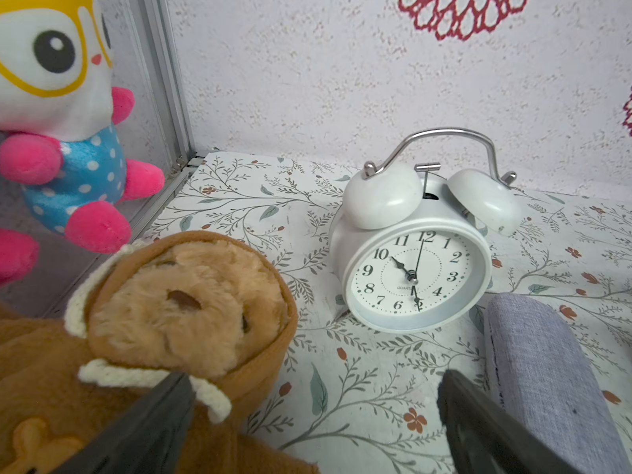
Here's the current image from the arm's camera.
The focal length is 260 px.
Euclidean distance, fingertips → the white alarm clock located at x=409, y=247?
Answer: 107 mm
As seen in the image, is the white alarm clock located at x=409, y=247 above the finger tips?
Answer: yes
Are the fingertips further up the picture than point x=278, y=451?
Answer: yes
